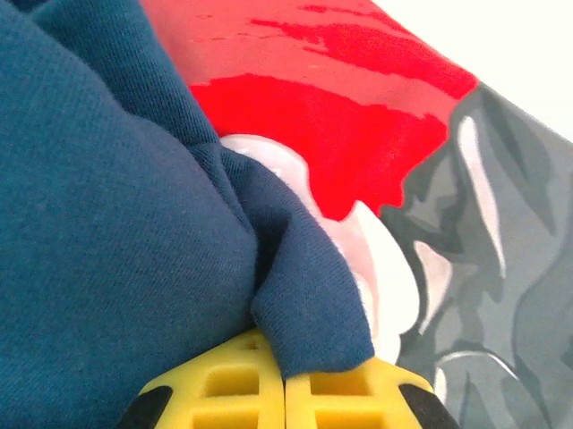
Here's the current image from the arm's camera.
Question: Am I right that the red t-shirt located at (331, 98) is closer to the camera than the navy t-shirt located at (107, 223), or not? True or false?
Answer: False.

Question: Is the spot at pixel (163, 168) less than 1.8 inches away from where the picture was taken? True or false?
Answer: False.

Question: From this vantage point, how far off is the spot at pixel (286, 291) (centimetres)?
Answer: Around 7.1 centimetres.

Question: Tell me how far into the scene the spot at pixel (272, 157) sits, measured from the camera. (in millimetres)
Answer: Around 99 millimetres.

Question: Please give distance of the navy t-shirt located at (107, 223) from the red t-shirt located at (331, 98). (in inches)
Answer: Around 2.7 inches.

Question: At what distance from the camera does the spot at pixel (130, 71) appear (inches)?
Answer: Around 3.2 inches.

